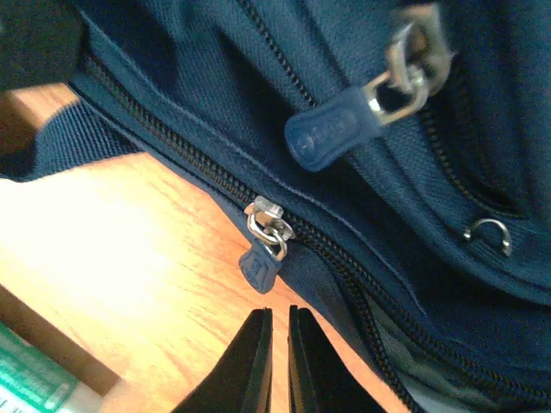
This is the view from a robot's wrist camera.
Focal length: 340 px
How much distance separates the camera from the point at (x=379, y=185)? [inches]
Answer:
2.9 inches.
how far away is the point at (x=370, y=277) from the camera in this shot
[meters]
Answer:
0.083 meters.
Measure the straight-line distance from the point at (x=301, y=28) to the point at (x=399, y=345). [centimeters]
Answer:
8.8 centimeters.
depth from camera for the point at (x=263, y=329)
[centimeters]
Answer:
8.0 centimeters.
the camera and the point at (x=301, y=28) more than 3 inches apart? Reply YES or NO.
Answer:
NO.
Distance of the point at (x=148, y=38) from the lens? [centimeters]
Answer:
7.5 centimeters.
